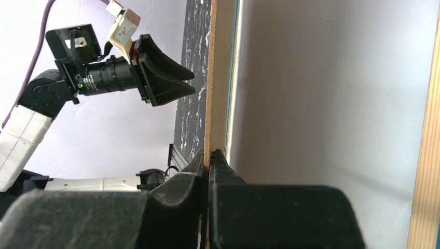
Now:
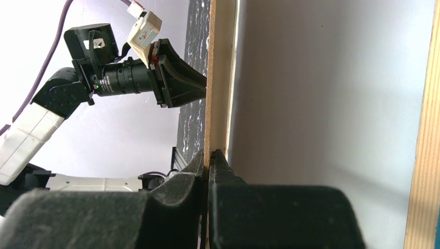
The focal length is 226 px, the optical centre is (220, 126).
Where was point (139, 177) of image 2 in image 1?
[137, 174]
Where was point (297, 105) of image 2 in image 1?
[298, 101]
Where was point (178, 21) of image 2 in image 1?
[176, 16]
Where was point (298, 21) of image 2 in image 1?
[299, 16]
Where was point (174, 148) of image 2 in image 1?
[171, 145]
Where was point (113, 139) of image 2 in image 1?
[109, 136]
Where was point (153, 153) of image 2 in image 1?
[150, 150]
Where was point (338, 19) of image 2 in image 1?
[340, 14]
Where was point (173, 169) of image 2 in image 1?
[170, 166]
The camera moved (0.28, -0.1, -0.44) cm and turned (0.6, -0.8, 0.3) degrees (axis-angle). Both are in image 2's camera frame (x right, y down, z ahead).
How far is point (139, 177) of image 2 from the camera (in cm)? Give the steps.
Same point in image 1: (137, 174)
Lens distortion: small
Corrected for the turn = (137, 174) rotated by (-0.6, 0.8, -0.3) degrees = (141, 177)
Disparity in x = 141 - 139 = 2 px, too small to triangulate
Depth by eye ≈ 56.8 cm
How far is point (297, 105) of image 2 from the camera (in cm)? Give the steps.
Same point in image 1: (298, 101)
Lens distortion: small
Corrected for the turn = (298, 101) rotated by (-0.6, 0.8, -0.3) degrees = (301, 103)
Disparity in x = 301 - 297 = 4 px, too small to triangulate
Depth by eye ≈ 26.3 cm
